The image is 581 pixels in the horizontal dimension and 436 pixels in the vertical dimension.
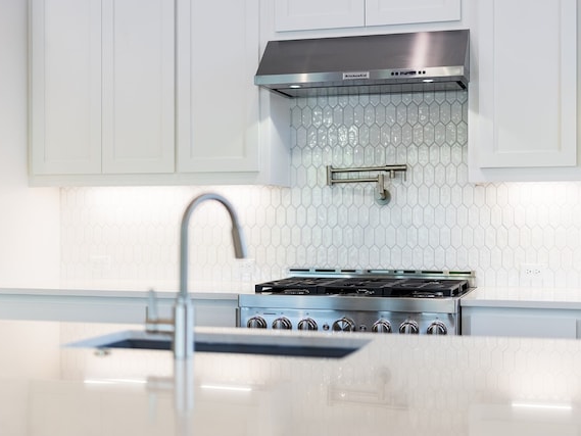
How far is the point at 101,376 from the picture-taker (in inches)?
71.5

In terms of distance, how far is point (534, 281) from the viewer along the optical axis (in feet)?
13.7

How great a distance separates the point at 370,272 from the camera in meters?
4.43

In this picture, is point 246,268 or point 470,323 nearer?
point 470,323

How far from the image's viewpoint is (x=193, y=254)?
4707mm

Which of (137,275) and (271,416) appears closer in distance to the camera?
(271,416)

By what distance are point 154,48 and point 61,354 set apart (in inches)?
99.5

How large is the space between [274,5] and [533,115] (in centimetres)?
131

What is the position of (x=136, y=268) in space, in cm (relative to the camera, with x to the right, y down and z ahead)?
(-83, 27, 479)

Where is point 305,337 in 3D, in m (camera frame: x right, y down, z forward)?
(0.04, 0.31, 2.32)

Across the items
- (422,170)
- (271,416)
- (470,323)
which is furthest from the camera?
(422,170)

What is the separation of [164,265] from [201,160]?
0.75m

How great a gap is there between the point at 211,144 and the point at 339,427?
301 cm

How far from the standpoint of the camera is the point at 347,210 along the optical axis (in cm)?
447

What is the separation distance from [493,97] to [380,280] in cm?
105

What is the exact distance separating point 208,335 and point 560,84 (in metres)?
2.17

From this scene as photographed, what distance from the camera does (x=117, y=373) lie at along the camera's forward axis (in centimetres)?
185

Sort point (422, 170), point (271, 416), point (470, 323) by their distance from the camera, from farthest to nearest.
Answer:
1. point (422, 170)
2. point (470, 323)
3. point (271, 416)

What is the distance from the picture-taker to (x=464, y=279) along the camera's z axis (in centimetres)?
428

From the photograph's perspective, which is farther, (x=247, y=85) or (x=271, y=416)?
(x=247, y=85)

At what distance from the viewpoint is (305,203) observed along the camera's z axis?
4.53 m

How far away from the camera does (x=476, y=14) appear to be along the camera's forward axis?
3942 millimetres

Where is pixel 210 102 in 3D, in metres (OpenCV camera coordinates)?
(-0.38, -0.56, 4.26)
